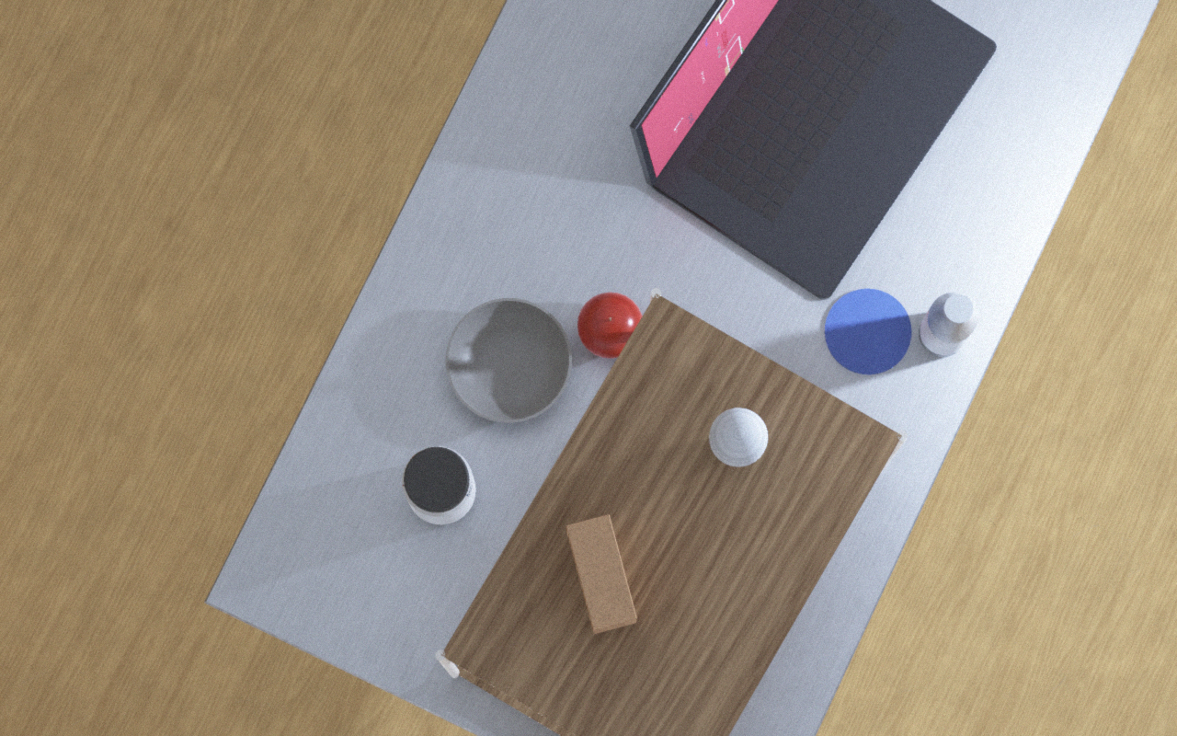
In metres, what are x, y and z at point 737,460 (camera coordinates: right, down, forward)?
(0.144, 0.089, 2.980)

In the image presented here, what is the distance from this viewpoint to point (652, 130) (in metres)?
3.214

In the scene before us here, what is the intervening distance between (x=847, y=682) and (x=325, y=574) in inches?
40.60

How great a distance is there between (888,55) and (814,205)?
0.186 m

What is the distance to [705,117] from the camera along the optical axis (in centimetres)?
336.9

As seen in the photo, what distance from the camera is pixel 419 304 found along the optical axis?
3350 mm

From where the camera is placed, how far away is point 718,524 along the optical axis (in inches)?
118.64

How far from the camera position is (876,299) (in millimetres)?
3345

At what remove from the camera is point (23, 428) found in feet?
13.646

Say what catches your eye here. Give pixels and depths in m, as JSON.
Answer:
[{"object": "ball", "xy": [738, 437], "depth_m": 2.970}, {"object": "bottle", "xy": [948, 324], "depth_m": 3.209}]

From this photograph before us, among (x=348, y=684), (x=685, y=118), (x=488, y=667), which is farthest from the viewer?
(x=348, y=684)

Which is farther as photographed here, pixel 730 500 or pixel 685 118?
pixel 685 118

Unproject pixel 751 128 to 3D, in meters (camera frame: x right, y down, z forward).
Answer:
(0.177, -0.260, 3.367)

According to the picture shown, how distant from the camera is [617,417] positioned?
3.030 metres

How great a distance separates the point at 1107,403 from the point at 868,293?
913 millimetres

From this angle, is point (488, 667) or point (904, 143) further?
point (904, 143)

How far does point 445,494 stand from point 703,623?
0.355m

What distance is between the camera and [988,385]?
4164mm
